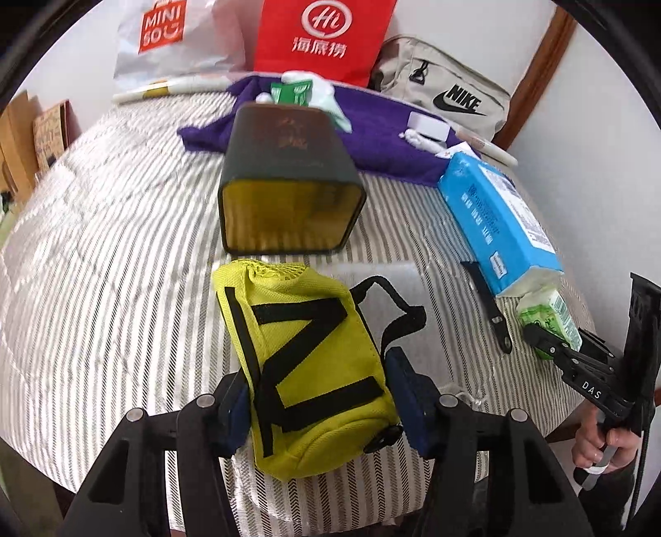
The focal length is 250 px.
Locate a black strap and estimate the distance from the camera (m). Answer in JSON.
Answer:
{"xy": [491, 313], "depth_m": 0.192}

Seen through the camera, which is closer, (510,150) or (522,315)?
(522,315)

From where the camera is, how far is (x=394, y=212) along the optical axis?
225mm

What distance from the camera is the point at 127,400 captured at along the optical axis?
0.10 meters

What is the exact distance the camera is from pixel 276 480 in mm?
101

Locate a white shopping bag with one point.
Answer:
[165, 37]

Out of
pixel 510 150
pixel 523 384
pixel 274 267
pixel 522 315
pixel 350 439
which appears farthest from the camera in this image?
pixel 510 150

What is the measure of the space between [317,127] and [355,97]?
268mm

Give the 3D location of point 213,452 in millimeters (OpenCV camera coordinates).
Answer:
(-32, 48, 57)

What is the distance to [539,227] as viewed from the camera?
7.65 inches

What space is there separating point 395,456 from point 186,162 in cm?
29.4

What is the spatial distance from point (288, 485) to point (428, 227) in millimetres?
237

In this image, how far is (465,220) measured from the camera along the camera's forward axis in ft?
0.76

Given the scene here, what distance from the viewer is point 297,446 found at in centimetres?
8.8

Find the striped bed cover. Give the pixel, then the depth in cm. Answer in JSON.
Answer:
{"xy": [123, 289], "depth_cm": 12.8}

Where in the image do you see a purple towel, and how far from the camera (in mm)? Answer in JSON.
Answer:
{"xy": [380, 144], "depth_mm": 222}

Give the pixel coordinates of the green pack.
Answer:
(549, 318)

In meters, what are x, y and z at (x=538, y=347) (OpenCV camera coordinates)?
(0.198, 0.056, 0.171)

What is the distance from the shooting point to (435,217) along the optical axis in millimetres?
242

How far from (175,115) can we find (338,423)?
399 millimetres

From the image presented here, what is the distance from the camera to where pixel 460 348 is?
168 millimetres

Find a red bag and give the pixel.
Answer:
(326, 37)

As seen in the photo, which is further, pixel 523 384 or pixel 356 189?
pixel 523 384
